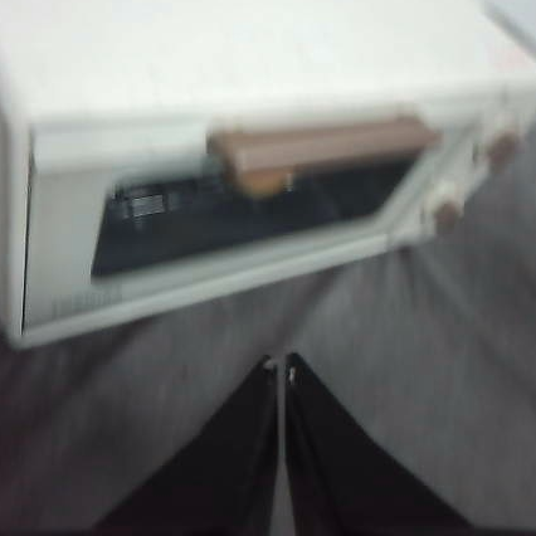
end effector advance needed to reach the oven at column 247, row 45	18.1 cm
the oven at column 247, row 45 left-right relation to gripper	left
Image-frame vertical shift to point the gripper at the oven at column 247, row 45	up
